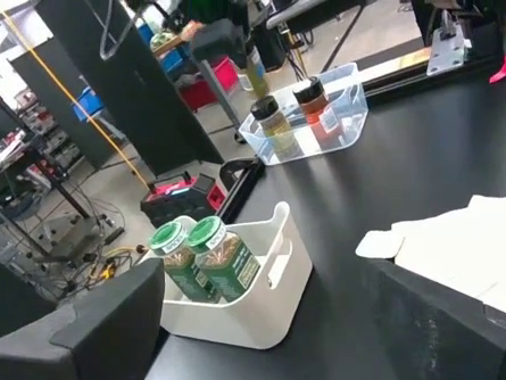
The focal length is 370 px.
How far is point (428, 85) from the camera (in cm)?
57.9
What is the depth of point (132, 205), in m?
3.540
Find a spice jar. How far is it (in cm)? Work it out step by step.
Location: (267, 114)
Opposite edges: (259, 99), (293, 157)
Span in pixels = √((293 − 259)² + (157 − 99)²) = 67 px
Actual span ≈ 11.2 cm
Depth = focal length × actual span / span in pixels = 370 × 11.2 / 67 = 61.9 cm
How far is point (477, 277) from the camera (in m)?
0.291
